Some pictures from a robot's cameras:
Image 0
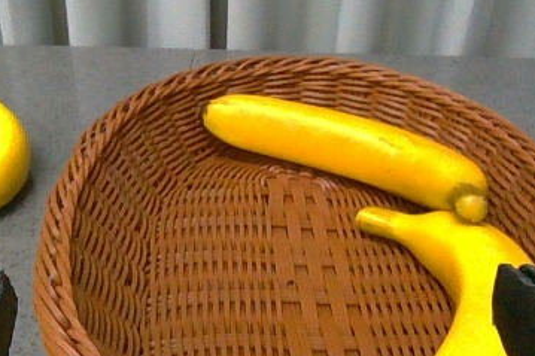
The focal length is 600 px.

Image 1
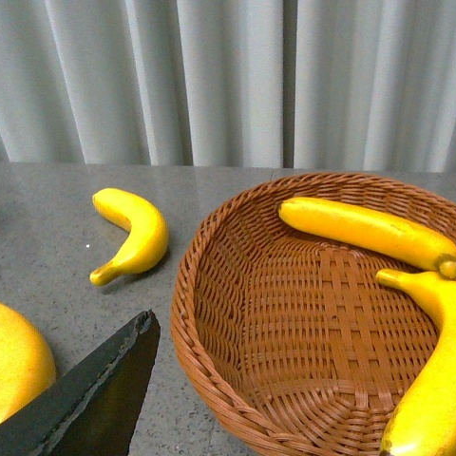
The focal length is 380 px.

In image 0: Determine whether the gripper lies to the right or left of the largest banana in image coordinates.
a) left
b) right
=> a
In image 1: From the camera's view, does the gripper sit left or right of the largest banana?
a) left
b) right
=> a
